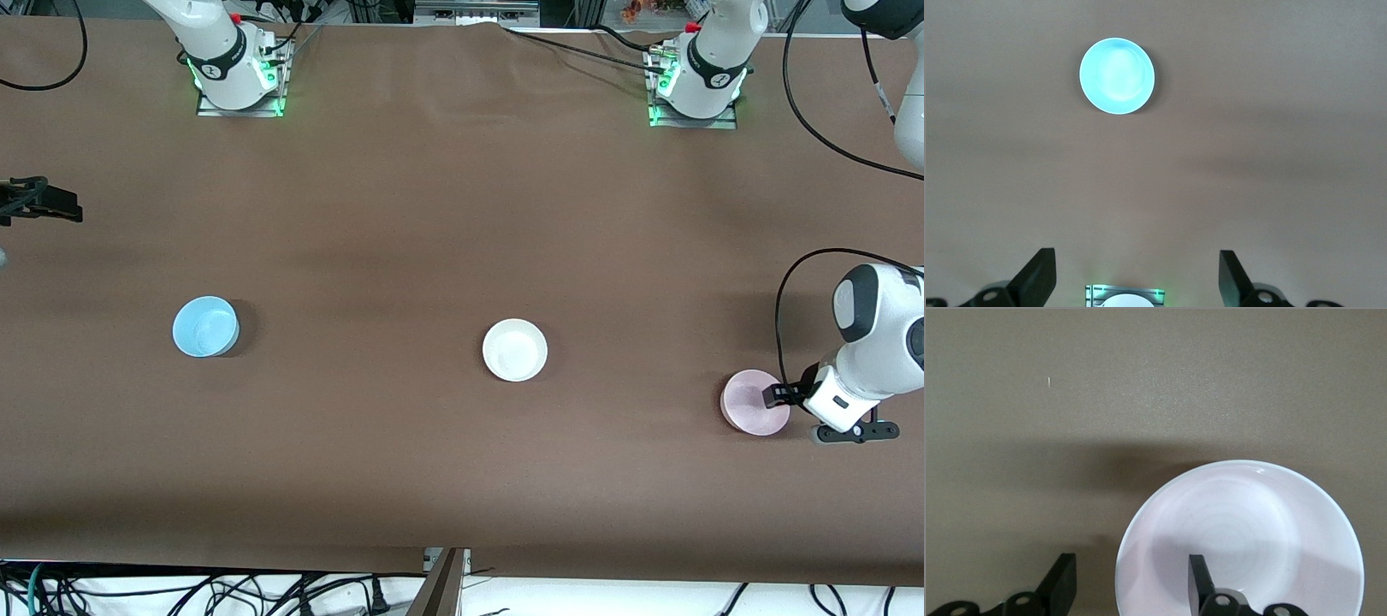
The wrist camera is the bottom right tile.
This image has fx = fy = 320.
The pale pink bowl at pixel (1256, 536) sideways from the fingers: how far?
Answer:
right 74 mm
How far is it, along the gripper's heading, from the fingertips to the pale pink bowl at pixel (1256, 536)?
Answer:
approx. 31 mm
